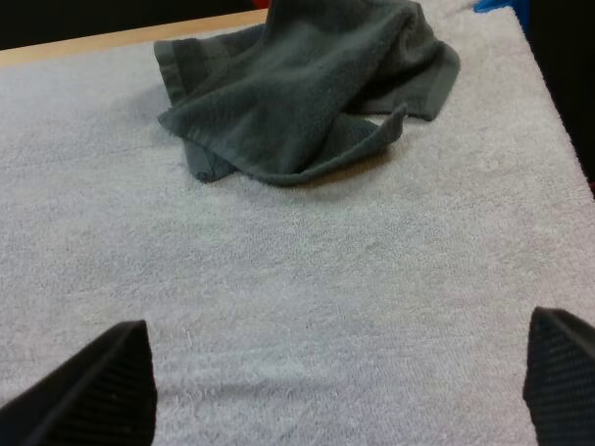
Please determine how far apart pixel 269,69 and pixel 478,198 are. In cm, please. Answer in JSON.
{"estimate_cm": 23.0}
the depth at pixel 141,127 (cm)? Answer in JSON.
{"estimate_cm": 57.5}
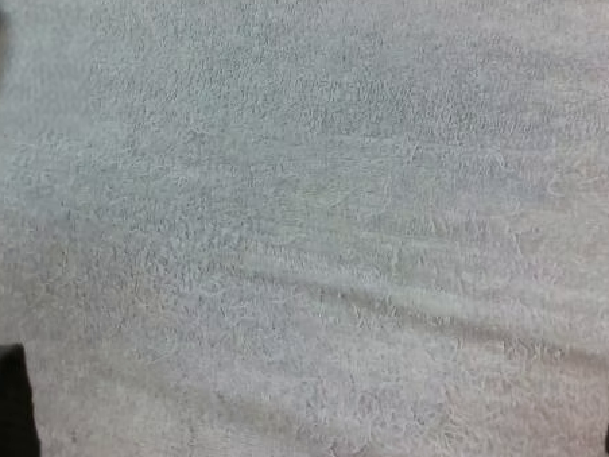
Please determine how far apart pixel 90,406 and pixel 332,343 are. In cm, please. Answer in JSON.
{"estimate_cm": 13.8}
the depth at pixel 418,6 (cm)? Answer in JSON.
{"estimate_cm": 45.4}
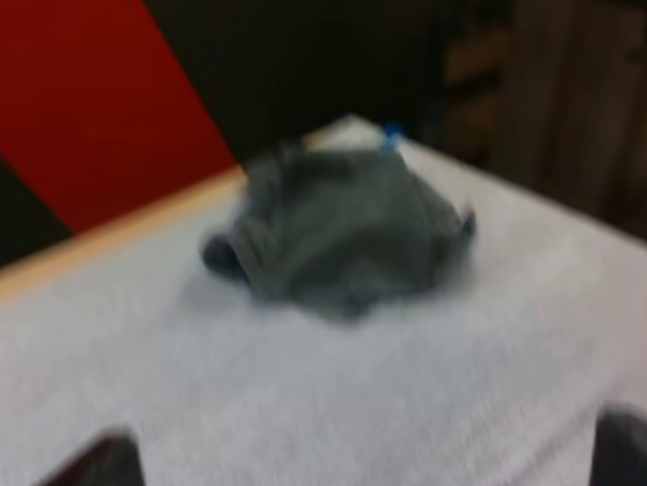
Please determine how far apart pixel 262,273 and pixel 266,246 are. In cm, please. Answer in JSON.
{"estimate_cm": 2.9}
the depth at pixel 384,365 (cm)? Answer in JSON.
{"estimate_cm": 50.3}
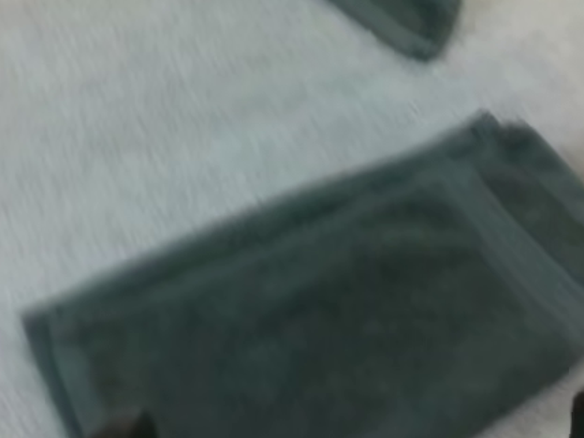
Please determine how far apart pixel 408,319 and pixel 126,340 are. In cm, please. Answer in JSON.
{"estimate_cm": 11.1}
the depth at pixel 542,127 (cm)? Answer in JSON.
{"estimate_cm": 38.9}
